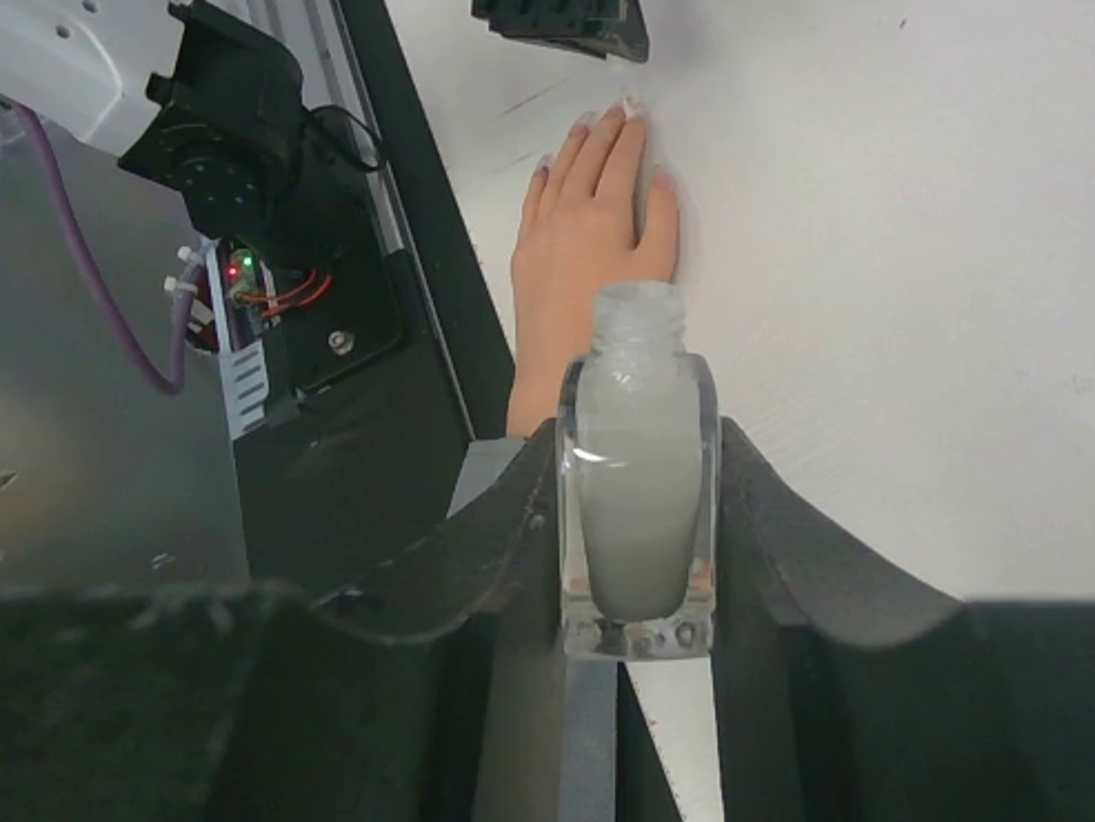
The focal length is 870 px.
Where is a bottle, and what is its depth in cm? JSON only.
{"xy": [638, 423], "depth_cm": 11.4}
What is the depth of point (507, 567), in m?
0.09
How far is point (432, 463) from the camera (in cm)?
43.5
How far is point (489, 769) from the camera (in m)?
0.07
